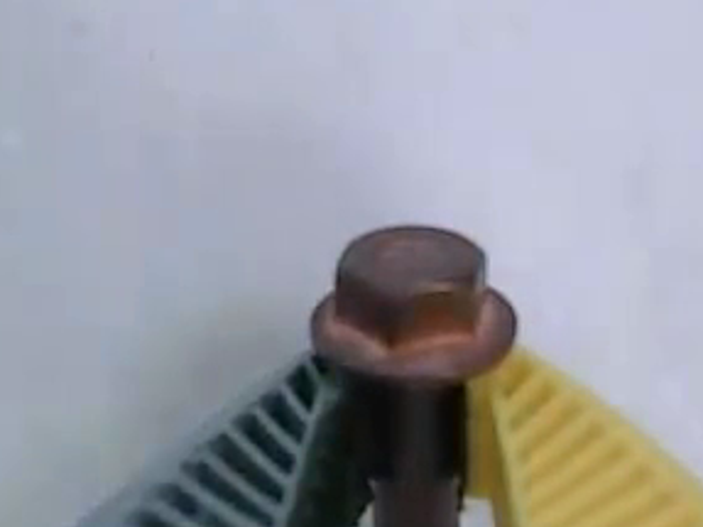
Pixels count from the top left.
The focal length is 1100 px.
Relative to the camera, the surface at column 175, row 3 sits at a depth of 17.4 cm.
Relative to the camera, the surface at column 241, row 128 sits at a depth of 17.1 cm.
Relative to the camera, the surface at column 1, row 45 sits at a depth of 17.5 cm.
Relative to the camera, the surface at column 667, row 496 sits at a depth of 10.2 cm.
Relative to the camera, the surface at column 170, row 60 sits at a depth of 17.3 cm.
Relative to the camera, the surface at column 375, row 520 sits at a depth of 13.0 cm.
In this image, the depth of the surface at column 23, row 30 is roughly 17.5 cm.
